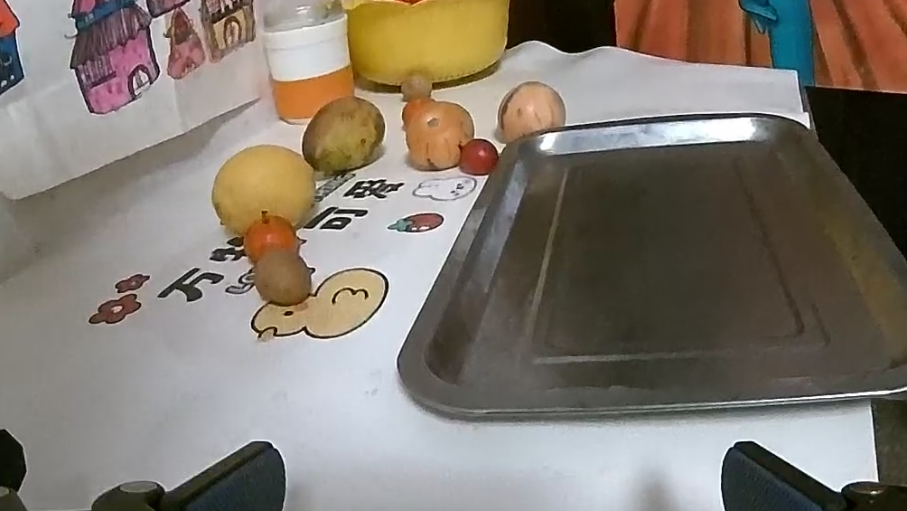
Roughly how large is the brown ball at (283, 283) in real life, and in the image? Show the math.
Real size ~ 2.6 cm
Edges: (283, 250), (283, 305)
Size in the image = 305 - 250 = 55 px
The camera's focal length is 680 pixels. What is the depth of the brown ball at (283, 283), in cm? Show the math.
Distance from the camera = focal length * real size / size in the image = 680 * 2.6 / 55 = 32.1 cm
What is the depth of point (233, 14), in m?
0.55
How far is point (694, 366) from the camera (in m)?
0.24
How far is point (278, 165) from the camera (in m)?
0.37
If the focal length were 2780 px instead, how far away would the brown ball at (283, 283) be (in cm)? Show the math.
Distance from the camera = focal length * real size / size in the image = 2780 * 2.6 / 55 = 131.4 cm
